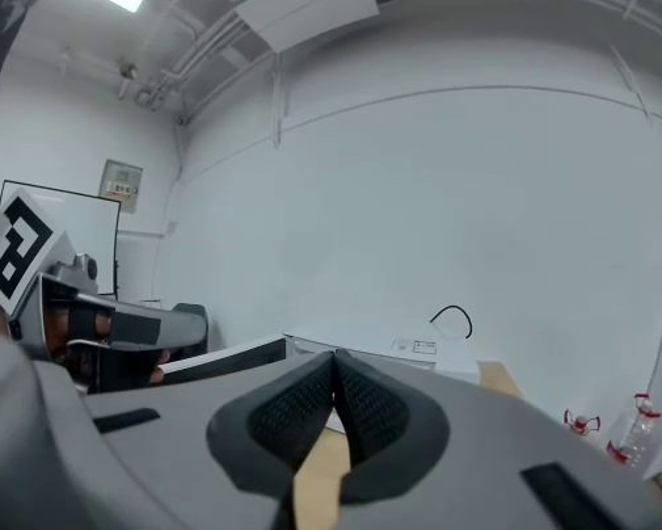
Query: Is the microwave near (x=376, y=348) further away from the camera than pixel (x=471, y=151)? Write 1 for yes and 0 for no.
Result: 0
Query: How far is pixel (x=429, y=210) from me, looking through this camera? A rough figure will do.
Result: 0.78 meters
Query: How far away does pixel (x=247, y=284) sit from the point where this was shot? A rough figure will do.
Result: 1.28 meters
Query: In the actual world, pixel (x=257, y=183) is how far from the microwave near (x=376, y=348)? A rough figure will do.
Result: 1.28 meters
Query: What is the direct line distance between pixel (x=429, y=210) and pixel (x=471, y=151)? A rough figure will do.
Result: 0.35 meters
Query: I'm trying to tell which is farther from the camera, pixel (x=374, y=146) or pixel (x=257, y=183).
Result: pixel (x=257, y=183)
Query: Looking at this photo, what's the depth of pixel (x=338, y=92)? A rough figure will do.
Result: 0.97 meters
